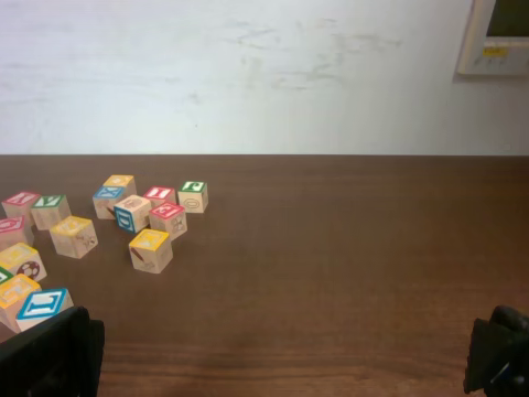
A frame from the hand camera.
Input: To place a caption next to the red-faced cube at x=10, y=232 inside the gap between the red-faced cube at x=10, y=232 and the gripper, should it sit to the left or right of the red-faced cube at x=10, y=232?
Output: right
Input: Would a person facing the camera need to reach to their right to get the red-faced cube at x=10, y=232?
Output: yes
